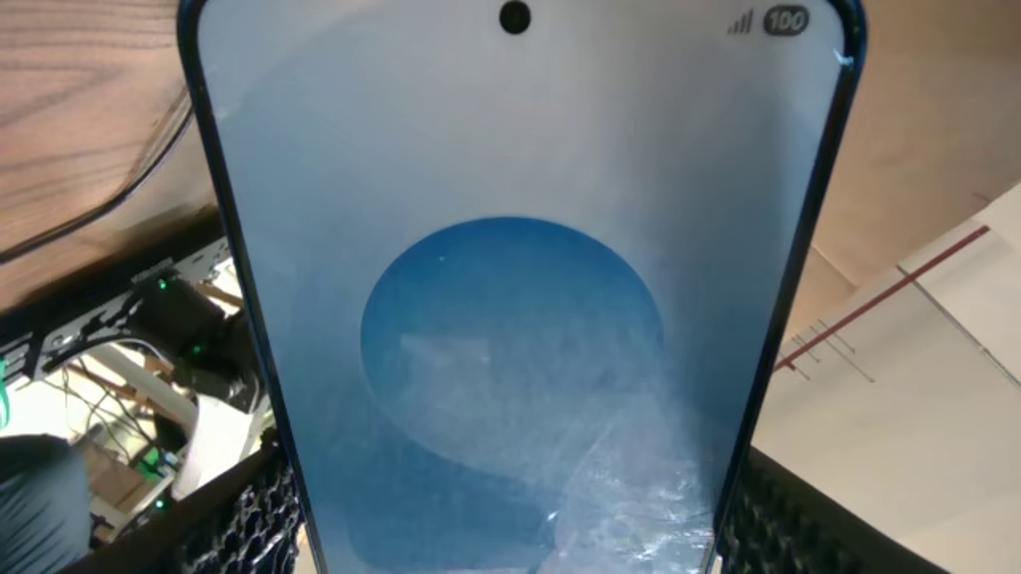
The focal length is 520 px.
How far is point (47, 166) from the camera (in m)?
0.302
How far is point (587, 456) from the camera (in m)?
0.084
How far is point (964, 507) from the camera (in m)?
1.865
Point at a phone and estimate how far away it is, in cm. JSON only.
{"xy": [522, 172], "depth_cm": 6.4}
